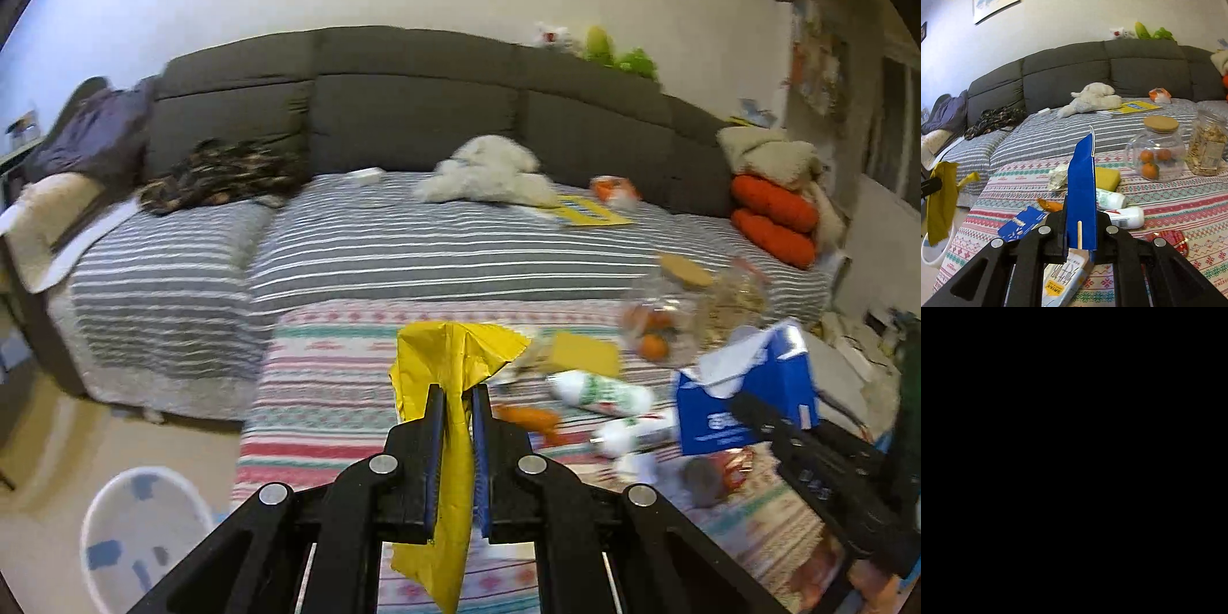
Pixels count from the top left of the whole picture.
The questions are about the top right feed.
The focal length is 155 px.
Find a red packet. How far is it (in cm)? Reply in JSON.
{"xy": [1173, 238], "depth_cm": 16.6}
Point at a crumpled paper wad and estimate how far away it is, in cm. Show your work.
Pixel: (1059, 177)
Edge pixels: (1056, 191), (1058, 165)
Apparent span = √((1058 - 1056)² + (191 - 165)²) = 26 px
Real span ≈ 6.2 cm
Distance from the camera = focal length · real span / apparent span = 155 · 6.2 / 26 = 37.0 cm
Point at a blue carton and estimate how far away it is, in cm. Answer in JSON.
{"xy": [1081, 187], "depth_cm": 8.6}
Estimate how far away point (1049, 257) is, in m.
0.07
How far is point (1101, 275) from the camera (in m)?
0.18
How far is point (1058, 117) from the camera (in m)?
0.70
